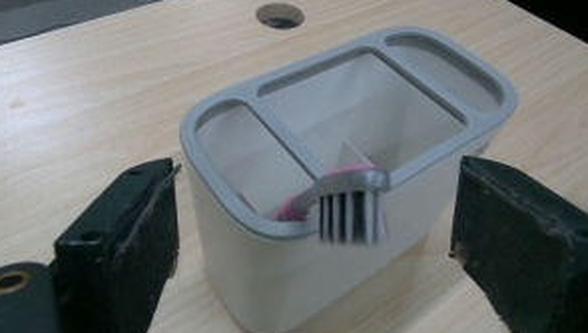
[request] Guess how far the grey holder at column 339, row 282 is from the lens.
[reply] 22.3 centimetres
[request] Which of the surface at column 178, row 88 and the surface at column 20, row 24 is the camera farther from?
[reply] The surface at column 20, row 24
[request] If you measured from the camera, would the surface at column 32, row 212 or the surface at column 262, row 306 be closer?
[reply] The surface at column 262, row 306
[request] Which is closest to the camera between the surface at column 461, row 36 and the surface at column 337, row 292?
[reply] The surface at column 337, row 292
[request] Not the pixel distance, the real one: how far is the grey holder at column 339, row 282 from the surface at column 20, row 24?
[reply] 169.3 centimetres
